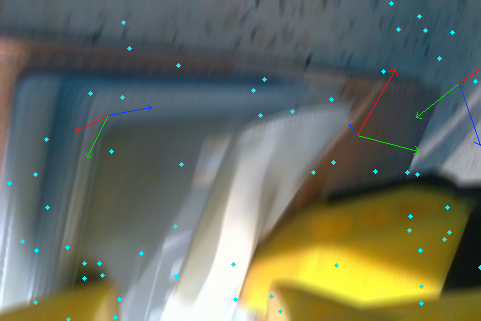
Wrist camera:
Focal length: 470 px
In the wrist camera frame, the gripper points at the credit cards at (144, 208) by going up.
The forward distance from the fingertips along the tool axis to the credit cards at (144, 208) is 1.0 cm.
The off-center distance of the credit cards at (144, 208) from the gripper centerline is 1.0 cm to the left.
